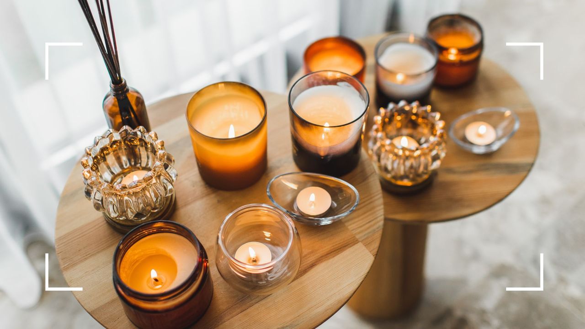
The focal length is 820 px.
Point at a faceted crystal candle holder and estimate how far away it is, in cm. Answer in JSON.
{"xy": [122, 163], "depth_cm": 88.8}
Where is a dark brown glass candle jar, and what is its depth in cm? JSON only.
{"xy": [456, 48], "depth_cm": 103.3}
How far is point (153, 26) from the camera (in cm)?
120.3
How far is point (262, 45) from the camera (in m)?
1.384
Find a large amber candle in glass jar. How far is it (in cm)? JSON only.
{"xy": [229, 135], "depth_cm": 87.4}
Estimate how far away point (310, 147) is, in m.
0.875
